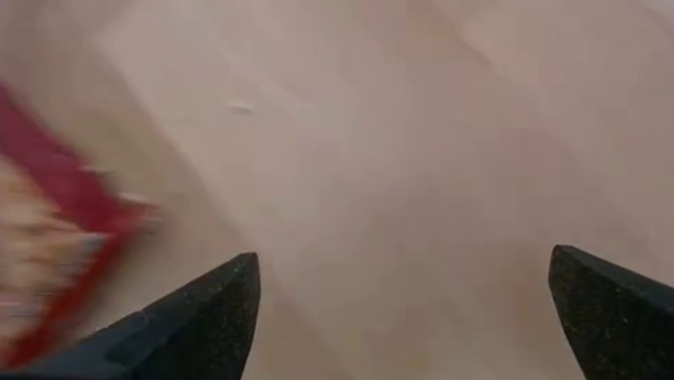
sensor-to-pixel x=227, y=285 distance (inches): 3.5
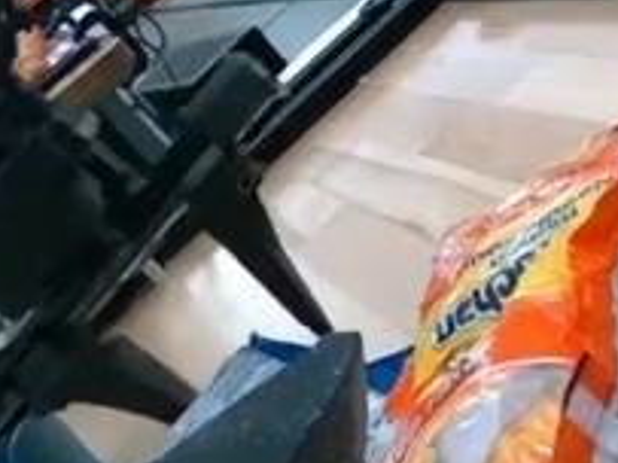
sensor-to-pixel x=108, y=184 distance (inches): 14.8
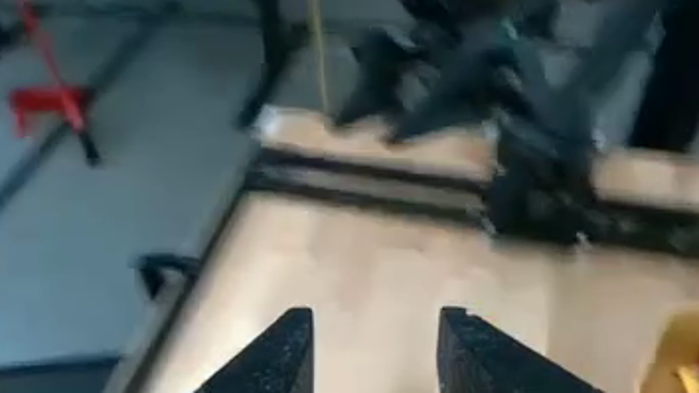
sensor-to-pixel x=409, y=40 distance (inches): 20.0
